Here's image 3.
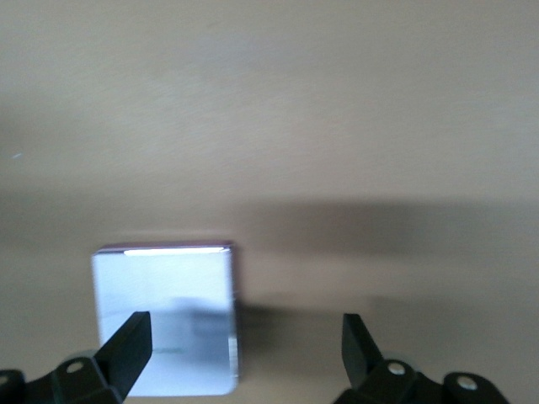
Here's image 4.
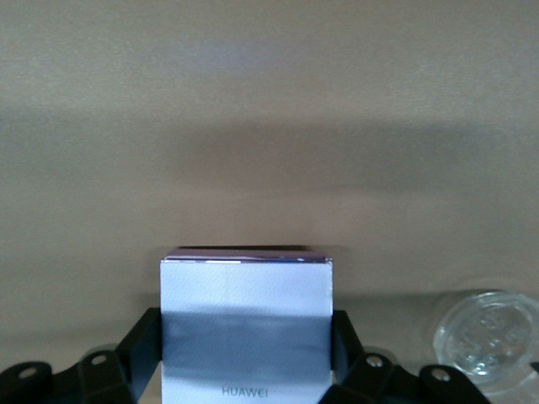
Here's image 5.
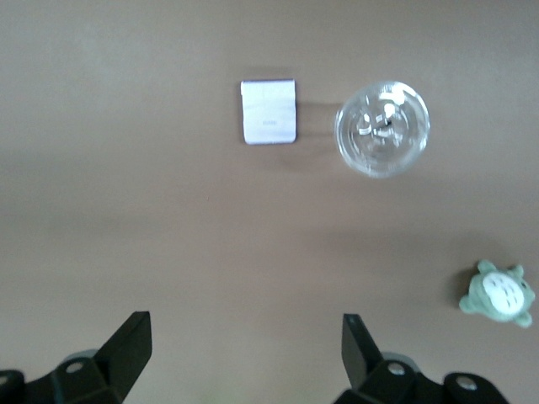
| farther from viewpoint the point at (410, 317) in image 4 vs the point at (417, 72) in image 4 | The point at (410, 317) in image 4 |
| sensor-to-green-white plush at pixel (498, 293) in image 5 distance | 19 inches |
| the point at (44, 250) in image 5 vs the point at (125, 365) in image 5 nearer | The point at (125, 365) in image 5 |
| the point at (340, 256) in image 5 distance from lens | 21 inches |
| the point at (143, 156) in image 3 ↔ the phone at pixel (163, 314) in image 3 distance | 4 inches |
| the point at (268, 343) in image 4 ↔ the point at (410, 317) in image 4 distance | 3 inches |
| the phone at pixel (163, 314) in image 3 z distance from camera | 7 inches |
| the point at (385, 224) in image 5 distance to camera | 21 inches |
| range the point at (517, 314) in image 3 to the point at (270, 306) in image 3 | 5 inches |
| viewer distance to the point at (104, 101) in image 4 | 5 inches |
